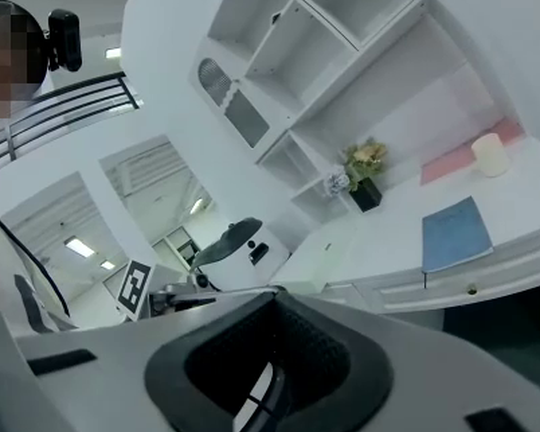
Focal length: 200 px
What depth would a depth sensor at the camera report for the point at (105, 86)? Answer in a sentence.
The point at (105, 86) sits 6.8ft from the camera.
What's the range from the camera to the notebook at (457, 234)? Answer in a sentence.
The photo places the notebook at (457, 234) at a depth of 1.2ft.
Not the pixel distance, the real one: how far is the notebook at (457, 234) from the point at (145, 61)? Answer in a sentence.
The segment joining the notebook at (457, 234) and the point at (145, 61) has a length of 9.1ft.
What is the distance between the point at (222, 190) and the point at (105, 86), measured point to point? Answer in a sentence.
A string stretched from the point at (222, 190) to the point at (105, 86) would measure 7.9ft.
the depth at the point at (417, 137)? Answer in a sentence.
In this image, the depth of the point at (417, 137) is roughly 2.3ft.
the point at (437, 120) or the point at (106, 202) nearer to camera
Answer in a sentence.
Of the point at (437, 120) and the point at (106, 202), the lower depth value goes to the point at (437, 120).
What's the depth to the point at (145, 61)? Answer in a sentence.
The scene depth at the point at (145, 61) is 5.4ft.
